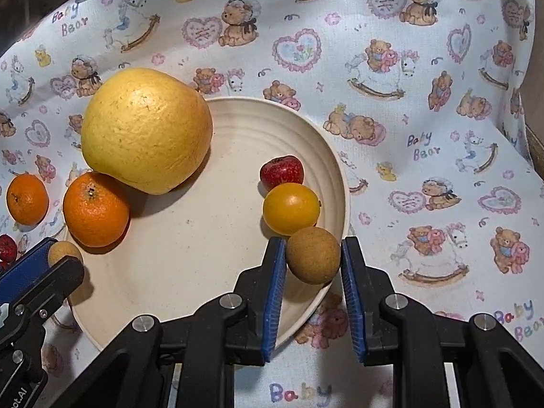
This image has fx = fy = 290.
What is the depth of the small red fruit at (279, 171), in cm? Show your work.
True size ≈ 2.6 cm
Opposite edges: (260, 176), (303, 167)
Size in the image = √((303 - 260)² + (176 - 167)²) = 44 px
Depth = focal length × true size / size in the image = 290 × 2.6 / 44 = 17.1 cm
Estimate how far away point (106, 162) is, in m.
0.135
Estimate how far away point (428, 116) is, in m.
0.217
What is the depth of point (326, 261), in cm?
10.7
